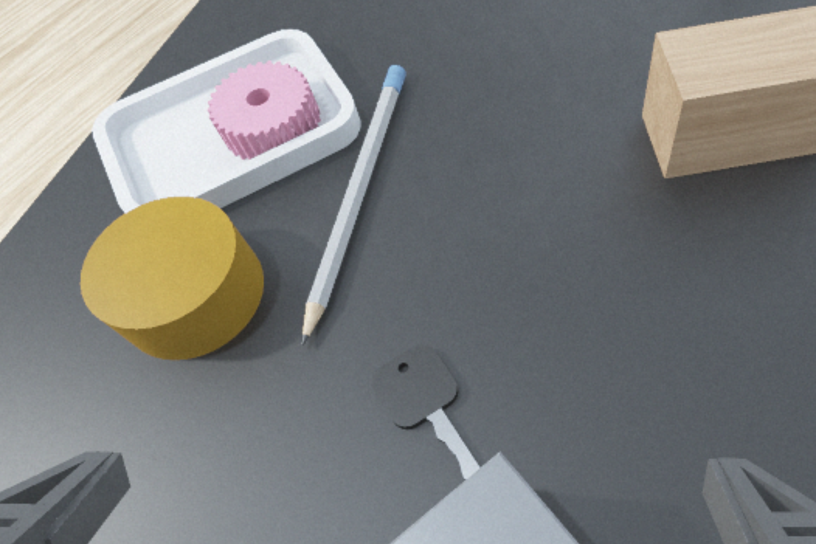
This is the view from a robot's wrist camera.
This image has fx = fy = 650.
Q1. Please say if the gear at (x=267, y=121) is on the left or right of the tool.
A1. left

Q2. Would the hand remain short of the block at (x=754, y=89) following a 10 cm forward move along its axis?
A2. yes

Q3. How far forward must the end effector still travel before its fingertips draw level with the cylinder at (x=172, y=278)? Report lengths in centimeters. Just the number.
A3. 15

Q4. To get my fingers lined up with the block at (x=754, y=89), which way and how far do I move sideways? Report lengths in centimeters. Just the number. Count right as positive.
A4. 11

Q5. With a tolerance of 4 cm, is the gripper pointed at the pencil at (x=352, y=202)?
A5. no

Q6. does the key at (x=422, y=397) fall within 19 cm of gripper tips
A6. yes

